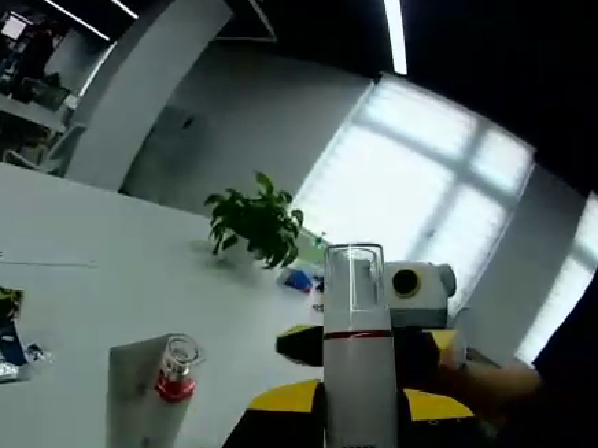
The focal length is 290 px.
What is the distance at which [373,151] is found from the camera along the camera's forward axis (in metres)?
2.54

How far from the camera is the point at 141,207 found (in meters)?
1.14

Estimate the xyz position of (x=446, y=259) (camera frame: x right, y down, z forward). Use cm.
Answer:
(122.0, 27.9, 218.5)

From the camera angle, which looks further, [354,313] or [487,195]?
[487,195]

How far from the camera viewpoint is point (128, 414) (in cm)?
16.1

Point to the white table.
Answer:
[66, 302]

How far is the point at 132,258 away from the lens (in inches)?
26.51

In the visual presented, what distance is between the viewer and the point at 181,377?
8.39 inches

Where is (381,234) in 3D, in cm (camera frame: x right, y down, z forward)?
(70.1, 8.7, 239.8)

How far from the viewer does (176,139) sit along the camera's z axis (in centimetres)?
326.6

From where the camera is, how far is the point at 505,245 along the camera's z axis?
6.510 ft

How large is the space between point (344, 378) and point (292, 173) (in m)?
2.67

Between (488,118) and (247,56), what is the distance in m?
2.84

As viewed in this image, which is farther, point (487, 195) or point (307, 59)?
point (307, 59)

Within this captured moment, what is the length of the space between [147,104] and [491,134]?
11.083 ft

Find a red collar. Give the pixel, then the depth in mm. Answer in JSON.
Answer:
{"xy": [176, 388], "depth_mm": 209}

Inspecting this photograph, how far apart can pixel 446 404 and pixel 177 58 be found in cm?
329.0

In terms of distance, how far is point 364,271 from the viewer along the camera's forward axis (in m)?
0.12
